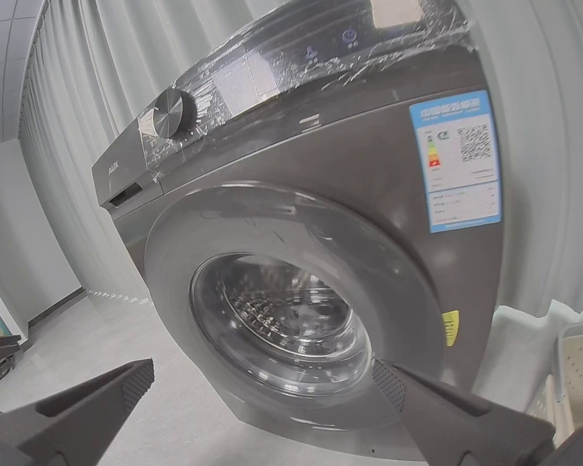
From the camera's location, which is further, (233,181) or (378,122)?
(233,181)

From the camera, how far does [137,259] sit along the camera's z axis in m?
0.41

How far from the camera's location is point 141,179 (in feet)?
0.97

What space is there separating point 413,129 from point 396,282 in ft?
0.50

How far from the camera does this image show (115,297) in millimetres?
2149

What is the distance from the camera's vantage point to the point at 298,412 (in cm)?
42.3

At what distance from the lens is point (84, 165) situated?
1.30 meters

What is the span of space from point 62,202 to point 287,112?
300.2 cm

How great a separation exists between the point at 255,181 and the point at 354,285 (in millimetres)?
160

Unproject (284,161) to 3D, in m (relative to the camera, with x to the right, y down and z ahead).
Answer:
(-0.006, -0.070, 0.224)

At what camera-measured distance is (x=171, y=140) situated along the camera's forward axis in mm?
248

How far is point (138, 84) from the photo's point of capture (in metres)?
0.85

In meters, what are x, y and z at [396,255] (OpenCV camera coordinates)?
(0.105, 0.021, 0.226)

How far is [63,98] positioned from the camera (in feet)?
3.61

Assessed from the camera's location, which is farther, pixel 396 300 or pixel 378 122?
pixel 396 300

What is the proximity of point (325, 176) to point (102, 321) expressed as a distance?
2.43 m

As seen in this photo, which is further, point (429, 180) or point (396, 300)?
point (396, 300)
